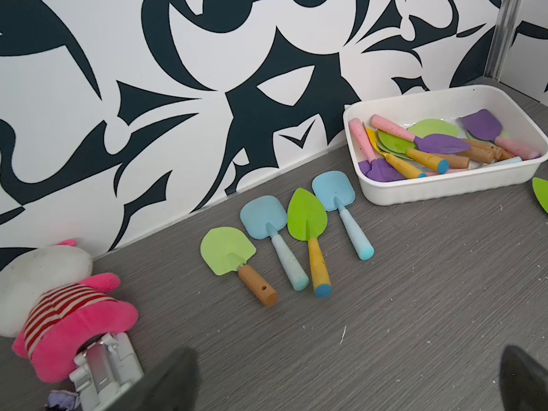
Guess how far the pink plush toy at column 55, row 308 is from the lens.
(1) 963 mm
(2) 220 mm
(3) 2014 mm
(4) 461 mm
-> (4)
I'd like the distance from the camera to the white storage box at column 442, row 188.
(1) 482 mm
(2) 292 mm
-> (1)
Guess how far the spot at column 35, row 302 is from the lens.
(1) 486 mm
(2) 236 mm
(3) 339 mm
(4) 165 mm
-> (1)
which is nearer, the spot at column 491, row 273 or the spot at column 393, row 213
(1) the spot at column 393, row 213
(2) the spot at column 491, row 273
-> (2)
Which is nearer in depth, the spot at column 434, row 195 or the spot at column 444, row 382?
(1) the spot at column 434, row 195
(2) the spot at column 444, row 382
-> (2)
